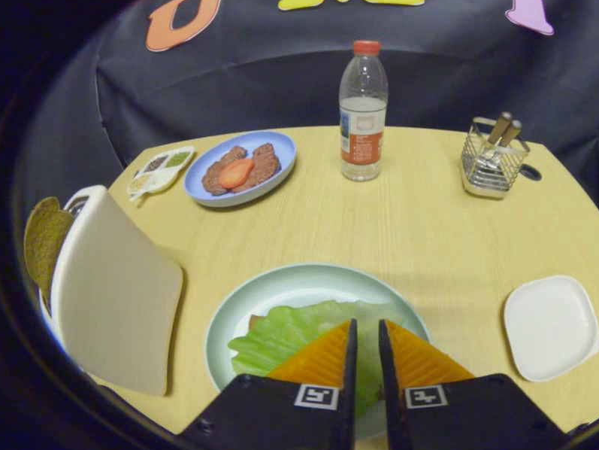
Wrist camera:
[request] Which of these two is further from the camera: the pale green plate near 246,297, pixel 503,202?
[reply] pixel 503,202
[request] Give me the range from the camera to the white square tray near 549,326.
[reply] 13.5 cm
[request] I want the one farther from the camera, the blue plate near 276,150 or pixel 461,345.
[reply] the blue plate near 276,150
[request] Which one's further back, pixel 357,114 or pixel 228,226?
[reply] pixel 228,226
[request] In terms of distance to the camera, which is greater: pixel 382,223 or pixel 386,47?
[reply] pixel 386,47
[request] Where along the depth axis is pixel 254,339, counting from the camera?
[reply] 18.6 cm
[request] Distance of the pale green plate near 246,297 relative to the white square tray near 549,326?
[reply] 34.2 cm
